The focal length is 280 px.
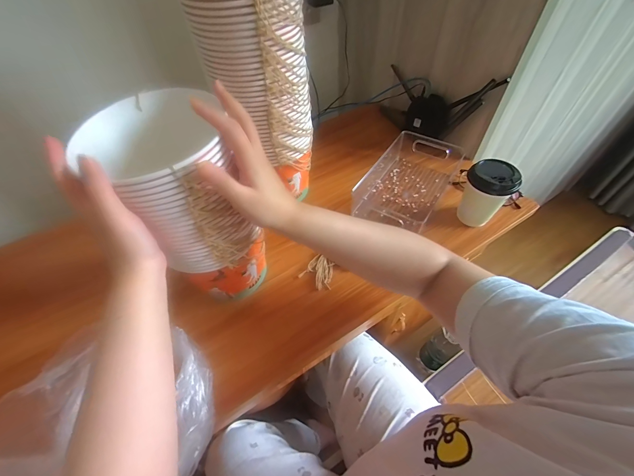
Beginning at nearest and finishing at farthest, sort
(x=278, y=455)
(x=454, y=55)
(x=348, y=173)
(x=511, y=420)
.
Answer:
(x=511, y=420), (x=278, y=455), (x=454, y=55), (x=348, y=173)

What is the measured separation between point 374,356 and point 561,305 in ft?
1.44

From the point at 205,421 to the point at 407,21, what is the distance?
0.93 m

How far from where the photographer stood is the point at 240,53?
0.39m

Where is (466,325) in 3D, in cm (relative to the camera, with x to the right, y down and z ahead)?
(17.2, 10.1, 32.6)

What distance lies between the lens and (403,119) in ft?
2.67

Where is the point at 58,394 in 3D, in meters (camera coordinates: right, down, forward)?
(-0.323, 0.195, 0.354)

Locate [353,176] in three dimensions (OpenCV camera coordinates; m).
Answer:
(0.107, -0.179, 0.818)

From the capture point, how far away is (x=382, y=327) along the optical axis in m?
0.84

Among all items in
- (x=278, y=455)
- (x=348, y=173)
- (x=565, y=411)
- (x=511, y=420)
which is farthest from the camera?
(x=348, y=173)

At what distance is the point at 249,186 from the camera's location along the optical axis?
30.6 centimetres

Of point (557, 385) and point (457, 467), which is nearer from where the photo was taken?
point (557, 385)

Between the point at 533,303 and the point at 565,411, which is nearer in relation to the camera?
the point at 565,411

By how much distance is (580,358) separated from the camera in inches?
9.01

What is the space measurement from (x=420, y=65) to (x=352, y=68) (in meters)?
0.29

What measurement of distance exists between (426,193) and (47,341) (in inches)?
35.10

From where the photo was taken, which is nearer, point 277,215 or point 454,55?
point 277,215

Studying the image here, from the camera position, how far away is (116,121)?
339 mm

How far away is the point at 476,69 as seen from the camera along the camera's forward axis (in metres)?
0.59

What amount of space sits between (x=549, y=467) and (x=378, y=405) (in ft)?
1.33

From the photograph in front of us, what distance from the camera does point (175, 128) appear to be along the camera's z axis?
1.181 ft

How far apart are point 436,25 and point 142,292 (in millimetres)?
784

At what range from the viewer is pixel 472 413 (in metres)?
0.29
